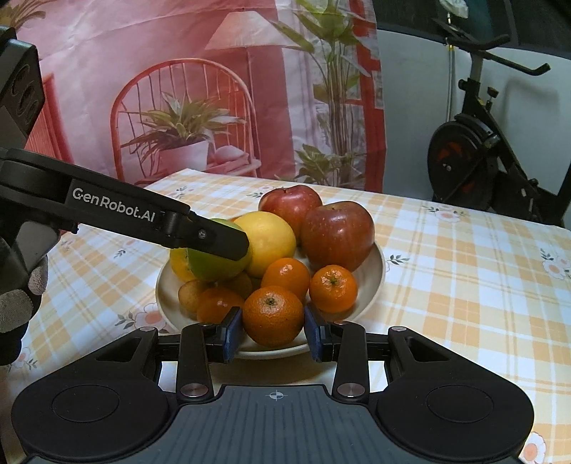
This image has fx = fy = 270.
Estimate the tangerine located at 334,289's real width, not how big it looks in the image.
a) 0.8 centimeters b) 1.7 centimeters c) 3.5 centimeters
c) 3.5 centimeters
Compare the depth of the green apple located at 209,268 and the plate located at 369,274. Which is farther?
a) the plate b) the green apple
a) the plate
